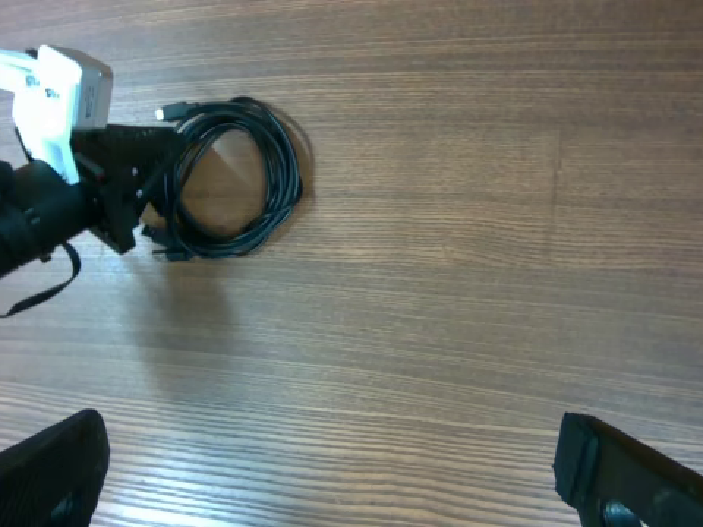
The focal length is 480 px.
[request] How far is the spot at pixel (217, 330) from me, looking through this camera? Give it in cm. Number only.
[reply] 39.7
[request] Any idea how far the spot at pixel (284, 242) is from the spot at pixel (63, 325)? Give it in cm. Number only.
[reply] 22.4
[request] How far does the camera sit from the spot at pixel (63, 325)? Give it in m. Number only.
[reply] 0.425
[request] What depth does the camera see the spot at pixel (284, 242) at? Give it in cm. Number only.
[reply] 38.8
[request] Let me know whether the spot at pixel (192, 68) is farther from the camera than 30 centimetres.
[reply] Yes
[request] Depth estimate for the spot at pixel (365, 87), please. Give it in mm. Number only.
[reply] 377
